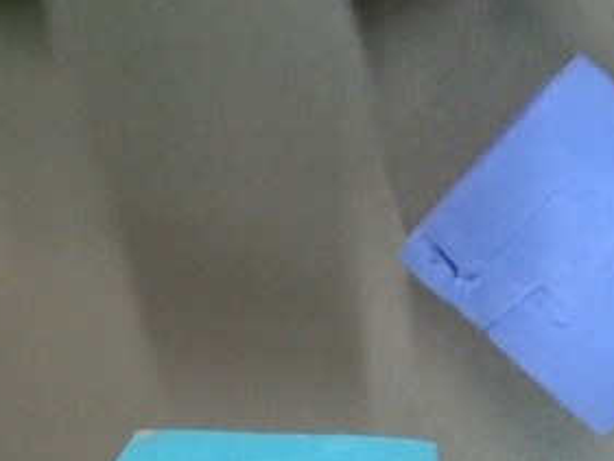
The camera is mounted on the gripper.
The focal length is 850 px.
- Distance between the spot at (57, 206) and the spot at (512, 346) please
(Unit: cm) No need to be exact. Spell it out.
- fifteen centimetres
- Distance between the spot at (191, 278) and the spot at (335, 105) please
(Unit: cm) No need to be exact. Spell it out.
- seven centimetres
- Distance between the spot at (22, 103) and the spot at (73, 438) please
(Unit: cm) No need to be exact. Spell it out.
- eleven centimetres
- What's the depth of the spot at (440, 164) in this frame (cm)? No need to be exact. Spell it out.
- twenty-five centimetres
- What's the range from the camera to the spot at (335, 105) (cm)? No need to be exact. Spell it out.
- twenty-five centimetres
- Could you estimate how far the spot at (191, 278) is from the camera (cm)? No need to be exact. Spell it out.
- twenty-six centimetres
- how much further is the spot at (22, 103) than the spot at (512, 346) from the cam
(Unit: cm) No need to be exact. Spell it out.
- seven centimetres
